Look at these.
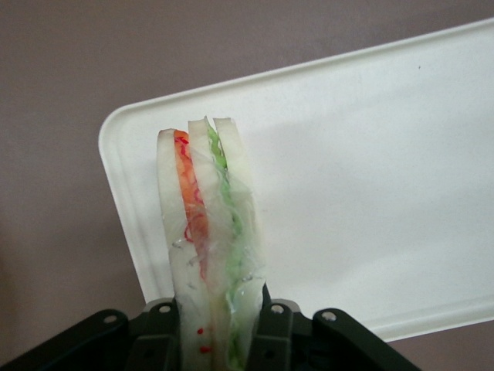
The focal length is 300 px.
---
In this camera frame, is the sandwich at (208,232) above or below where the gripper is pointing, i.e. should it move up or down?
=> Up.
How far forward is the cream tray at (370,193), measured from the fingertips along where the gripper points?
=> 4.5 inches.
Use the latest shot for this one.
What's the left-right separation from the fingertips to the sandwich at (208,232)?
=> 0.2 inches left.
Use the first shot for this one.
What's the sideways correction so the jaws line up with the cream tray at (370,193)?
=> 4.9 inches right.
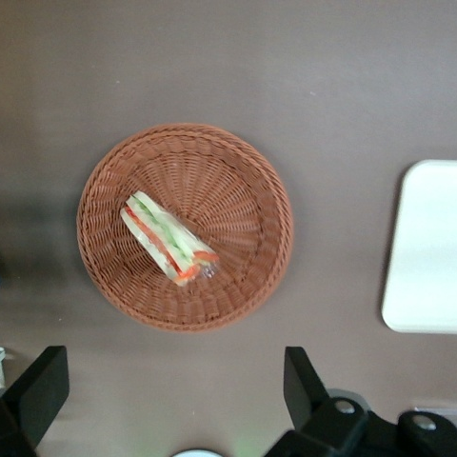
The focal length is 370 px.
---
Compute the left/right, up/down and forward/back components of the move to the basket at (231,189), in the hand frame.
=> 2.0 inches right / 2.1 inches up / 14.6 inches forward.
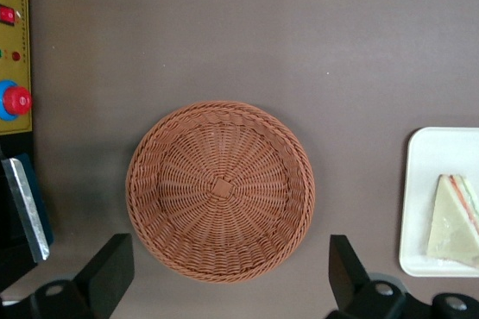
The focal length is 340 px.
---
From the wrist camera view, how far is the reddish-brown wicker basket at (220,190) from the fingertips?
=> 15.7 inches.
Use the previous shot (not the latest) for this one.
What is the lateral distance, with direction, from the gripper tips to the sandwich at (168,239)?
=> 1.3 inches left.
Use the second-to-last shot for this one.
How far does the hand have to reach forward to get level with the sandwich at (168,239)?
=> 11.7 inches.
